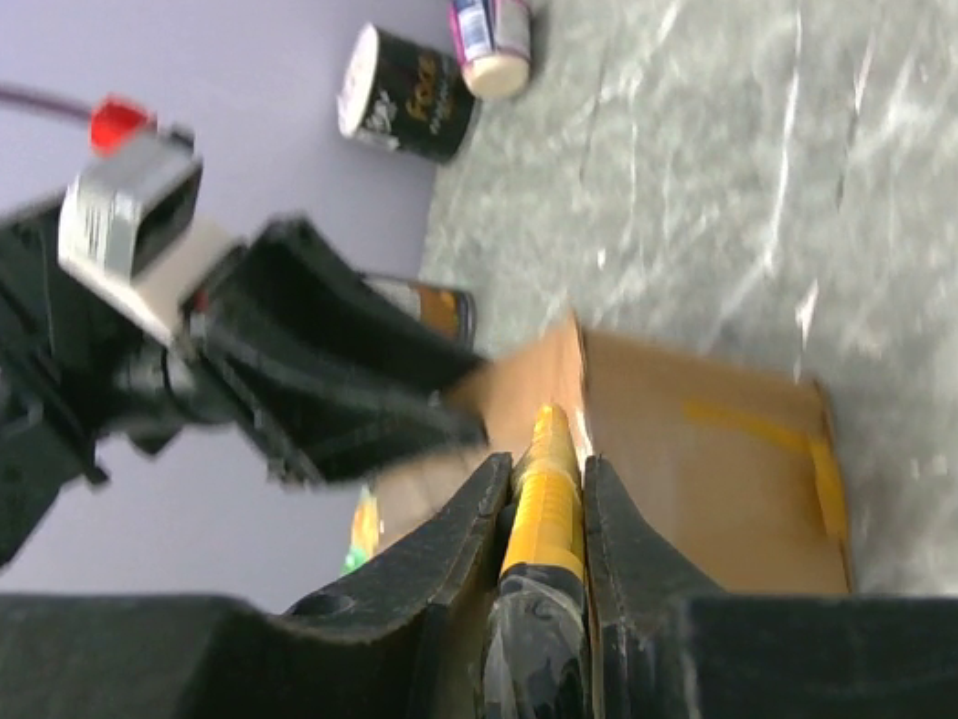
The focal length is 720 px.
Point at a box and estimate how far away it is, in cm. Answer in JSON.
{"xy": [719, 450], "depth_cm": 27.5}
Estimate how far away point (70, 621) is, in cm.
3.3
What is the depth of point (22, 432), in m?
0.311
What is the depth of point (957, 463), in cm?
27.8
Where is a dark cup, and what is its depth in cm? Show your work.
Location: (406, 99)
Edge pixels: (346, 77), (471, 118)
Size in pixels = √((471 - 346)² + (118 - 77)²) = 132 px
Real size ≈ 12.0 cm
Depth = focal length · real size / size in pixels = 720 · 12.0 / 132 = 65.5 cm
